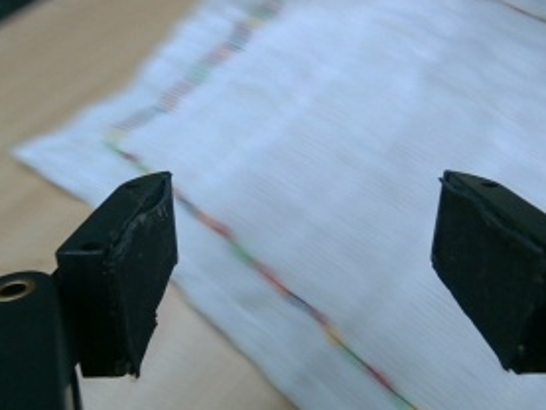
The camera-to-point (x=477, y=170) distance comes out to 19.2 centimetres.
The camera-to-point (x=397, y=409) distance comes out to 14.5 centimetres.
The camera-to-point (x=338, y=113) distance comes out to 21.8 centimetres.
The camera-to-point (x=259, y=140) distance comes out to 21.4 centimetres.
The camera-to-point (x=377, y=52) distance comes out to 23.9 centimetres.
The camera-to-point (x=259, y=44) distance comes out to 25.2 centimetres.
